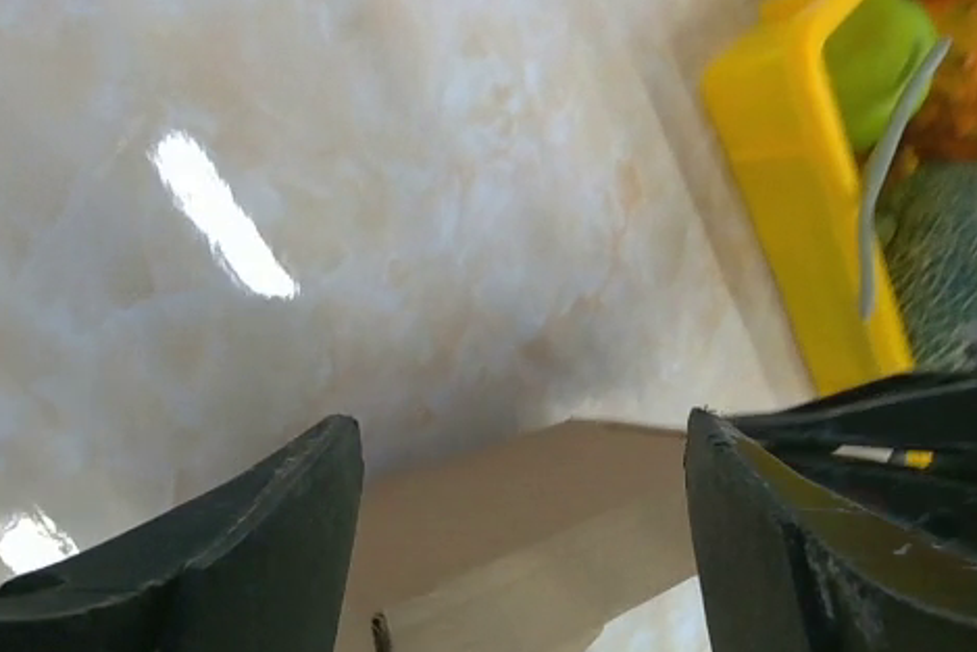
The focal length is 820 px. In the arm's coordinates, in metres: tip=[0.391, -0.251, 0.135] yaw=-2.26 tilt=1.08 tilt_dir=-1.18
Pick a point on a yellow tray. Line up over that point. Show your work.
Yellow tray: pixel (765, 90)
Spot straight below the gripper: (263, 402)
Error right in the image: about 0.204 m
Error up in the image: about 0.122 m
Image right, in the arm's axes = (cos(yaw), sin(yaw)) = (cos(-2.26), sin(-2.26)) = (-0.636, -0.772)
Image up, in the arm's axes = (-sin(yaw), cos(yaw)) = (0.772, -0.636)
Move = error right * image right + error up * image up = 0.204 * (-0.636, -0.772) + 0.122 * (0.772, -0.636) = (-0.036, -0.235) m
Goal = tip + move = (0.391, -0.251) + (-0.036, -0.235) = (0.355, -0.486) m
Distance to move = sqrt((-0.036)^2 + (-0.235)^2) = 0.238 m
Lined up before the move (within 0.02 m)? 0.238 >= 0.02, so no
